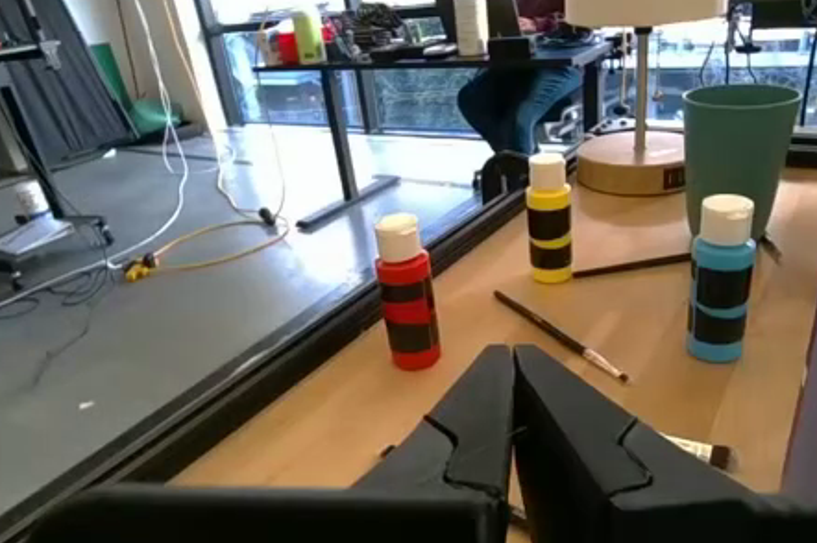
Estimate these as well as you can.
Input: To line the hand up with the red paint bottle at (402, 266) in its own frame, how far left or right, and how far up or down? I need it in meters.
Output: left: 0.041, down: 0.068
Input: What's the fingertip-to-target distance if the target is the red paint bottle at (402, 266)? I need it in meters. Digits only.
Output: 0.255
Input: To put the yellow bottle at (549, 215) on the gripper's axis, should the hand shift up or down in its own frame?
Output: down
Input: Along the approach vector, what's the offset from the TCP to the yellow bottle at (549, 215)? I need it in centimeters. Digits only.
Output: 34.1
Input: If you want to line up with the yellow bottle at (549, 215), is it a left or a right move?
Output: right
